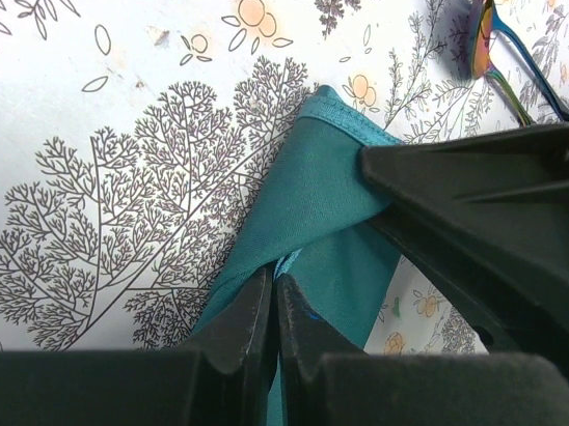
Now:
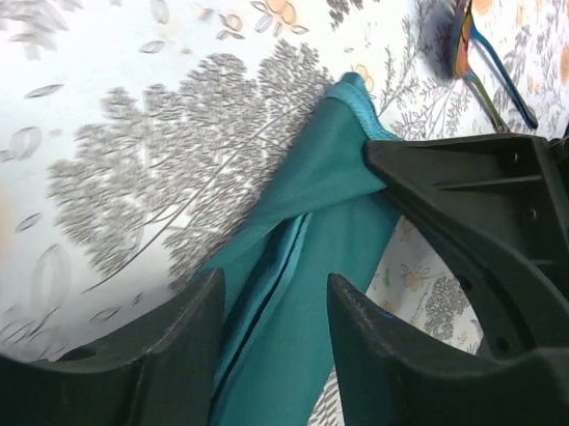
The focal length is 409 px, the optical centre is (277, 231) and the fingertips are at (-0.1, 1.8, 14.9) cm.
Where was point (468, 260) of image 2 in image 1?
[491, 303]
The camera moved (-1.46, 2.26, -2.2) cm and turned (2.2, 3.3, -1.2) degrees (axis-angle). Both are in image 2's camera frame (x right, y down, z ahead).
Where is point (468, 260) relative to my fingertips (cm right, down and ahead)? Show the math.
Same point in image 1: (491, 303)
Lens distortion: small
With the camera's turn undone = (491, 303) rotated by (-2.2, -3.3, 1.2) degrees = (462, 321)
Disparity in y = 321 - 260 = 61 px
Pixels from centre = 321 - 231 = 90 px
Depth = (focal length * move down - pixels from centre * move ahead) / disparity = (409 * 2.26 - 90 * (-2.2)) / 61 = (924.34 - (-198)) / 61 = 1122.34 / 61 = 18.4 cm
Right of the camera = (x - centre x) * depth / focal length = (468 - 277) * 18.4 / 409 = 8.6 cm
Down from the camera = (y - centre y) * depth / focal length = (260 - 231) * 18.4 / 409 = 1.3 cm
From the fingertips = (right, down, depth) - fingertips = (8.6, 1.3, 18.4) - (-0.1, 1.8, 14.9) = (8.7, -0.5, 3.5) cm
Between the fingers? no
